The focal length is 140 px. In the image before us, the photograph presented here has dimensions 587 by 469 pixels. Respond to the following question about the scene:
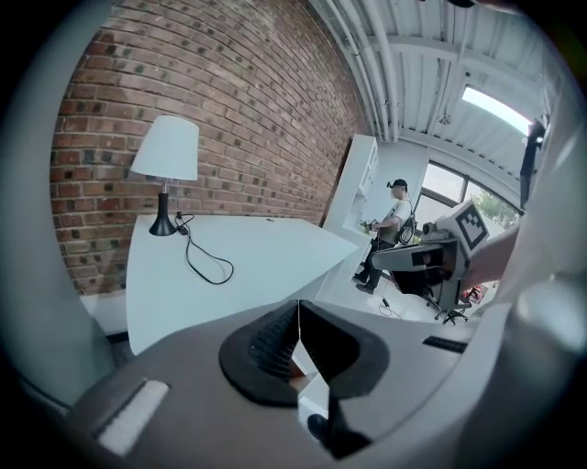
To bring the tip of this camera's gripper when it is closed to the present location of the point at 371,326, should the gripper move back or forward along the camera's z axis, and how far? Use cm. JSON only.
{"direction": "back", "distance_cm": 5.1}

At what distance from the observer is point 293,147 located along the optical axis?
36.71 inches

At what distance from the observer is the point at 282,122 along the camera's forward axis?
29.64 inches

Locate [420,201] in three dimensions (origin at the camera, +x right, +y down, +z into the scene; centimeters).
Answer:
(241.9, -63.1, 214.3)

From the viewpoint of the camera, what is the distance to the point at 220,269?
33.8 cm

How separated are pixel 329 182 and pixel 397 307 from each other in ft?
6.530

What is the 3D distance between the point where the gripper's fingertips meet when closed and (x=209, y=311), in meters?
0.227

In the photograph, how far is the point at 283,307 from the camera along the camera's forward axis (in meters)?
0.097

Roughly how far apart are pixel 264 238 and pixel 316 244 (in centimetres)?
31.6

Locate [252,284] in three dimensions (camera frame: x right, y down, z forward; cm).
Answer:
(-11.2, 13.1, 33.4)

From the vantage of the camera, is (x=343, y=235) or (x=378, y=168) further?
(x=378, y=168)

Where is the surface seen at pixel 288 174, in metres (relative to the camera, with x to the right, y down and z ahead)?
(-0.062, -0.453, 1.016)

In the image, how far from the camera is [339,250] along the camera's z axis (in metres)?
0.821

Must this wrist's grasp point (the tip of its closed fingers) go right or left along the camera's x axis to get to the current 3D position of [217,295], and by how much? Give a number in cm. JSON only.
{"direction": "left", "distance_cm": 17.8}

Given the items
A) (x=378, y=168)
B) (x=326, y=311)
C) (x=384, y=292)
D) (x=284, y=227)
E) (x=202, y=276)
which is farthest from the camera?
(x=378, y=168)

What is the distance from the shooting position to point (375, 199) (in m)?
2.415

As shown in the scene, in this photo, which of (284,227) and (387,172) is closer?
(284,227)

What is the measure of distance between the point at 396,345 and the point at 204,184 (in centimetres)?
79.4

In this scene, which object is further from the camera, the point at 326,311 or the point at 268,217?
the point at 268,217

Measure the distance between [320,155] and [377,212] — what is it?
180.6 centimetres

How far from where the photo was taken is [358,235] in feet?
5.118

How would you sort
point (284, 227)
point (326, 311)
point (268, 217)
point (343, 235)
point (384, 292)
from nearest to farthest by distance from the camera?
point (326, 311) < point (284, 227) < point (268, 217) < point (343, 235) < point (384, 292)

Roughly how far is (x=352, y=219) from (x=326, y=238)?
1.466 m

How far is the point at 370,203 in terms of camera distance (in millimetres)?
2473

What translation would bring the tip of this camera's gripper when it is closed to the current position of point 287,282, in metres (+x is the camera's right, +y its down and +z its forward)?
(-0.034, 0.090, 0.280)

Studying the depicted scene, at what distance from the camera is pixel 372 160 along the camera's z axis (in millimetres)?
1587

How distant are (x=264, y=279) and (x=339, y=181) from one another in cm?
161.0
